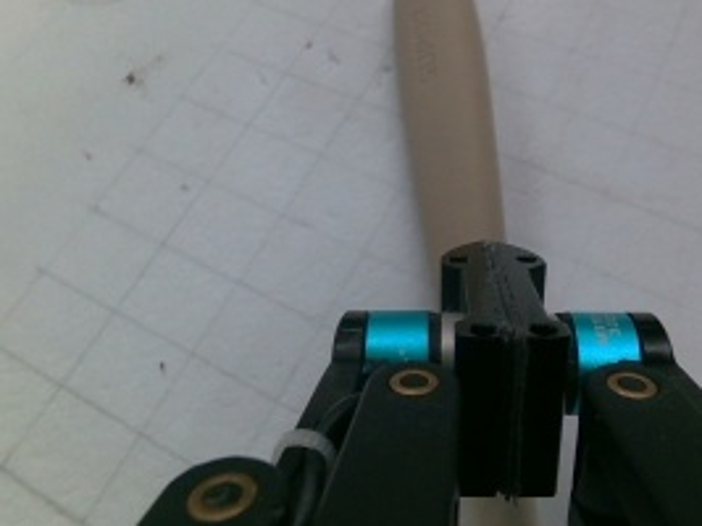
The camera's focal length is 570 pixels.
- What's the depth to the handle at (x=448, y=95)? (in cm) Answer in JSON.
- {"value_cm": 13.8}
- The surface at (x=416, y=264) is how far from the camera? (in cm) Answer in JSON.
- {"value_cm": 13.5}
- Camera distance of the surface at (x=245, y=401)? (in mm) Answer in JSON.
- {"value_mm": 131}
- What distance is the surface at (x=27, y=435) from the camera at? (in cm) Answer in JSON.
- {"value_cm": 13.8}
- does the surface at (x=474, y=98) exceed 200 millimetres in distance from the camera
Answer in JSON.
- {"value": false}
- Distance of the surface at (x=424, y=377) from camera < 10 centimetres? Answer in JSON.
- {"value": true}
